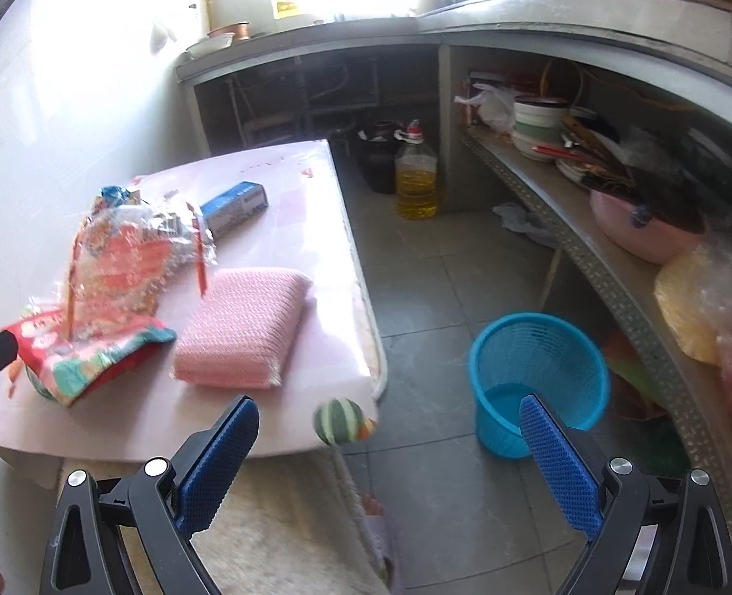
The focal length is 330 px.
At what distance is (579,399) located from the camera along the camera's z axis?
491 millimetres

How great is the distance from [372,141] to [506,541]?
1360 millimetres

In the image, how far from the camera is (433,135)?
3.688 feet

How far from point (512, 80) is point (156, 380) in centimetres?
119.3

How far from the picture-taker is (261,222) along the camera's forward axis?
1.212 feet

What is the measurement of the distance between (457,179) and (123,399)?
3.881 ft

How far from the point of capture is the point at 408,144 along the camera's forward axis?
3.479ft

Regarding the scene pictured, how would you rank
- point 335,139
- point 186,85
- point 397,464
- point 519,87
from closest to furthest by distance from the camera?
point 397,464 → point 519,87 → point 186,85 → point 335,139

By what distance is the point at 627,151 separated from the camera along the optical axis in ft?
1.632

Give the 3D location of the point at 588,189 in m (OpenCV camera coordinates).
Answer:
(0.495, -0.253, 0.576)

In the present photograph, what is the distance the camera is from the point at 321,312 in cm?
25.0

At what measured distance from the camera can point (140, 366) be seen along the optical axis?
0.752ft

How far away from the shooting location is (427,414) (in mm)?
661

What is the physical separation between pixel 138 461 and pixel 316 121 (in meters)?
1.610

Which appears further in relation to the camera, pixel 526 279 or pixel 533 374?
pixel 526 279

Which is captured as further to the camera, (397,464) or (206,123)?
(206,123)

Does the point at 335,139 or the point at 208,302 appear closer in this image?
the point at 208,302

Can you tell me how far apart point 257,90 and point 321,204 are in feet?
4.845

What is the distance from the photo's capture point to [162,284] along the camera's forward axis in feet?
0.771

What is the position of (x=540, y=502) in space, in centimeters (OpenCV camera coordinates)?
(33.6, 40.1, 47.2)

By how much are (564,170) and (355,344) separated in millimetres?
688

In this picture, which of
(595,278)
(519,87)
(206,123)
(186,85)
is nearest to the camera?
(595,278)

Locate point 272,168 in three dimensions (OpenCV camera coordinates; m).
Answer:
(-0.163, -0.222, 0.510)
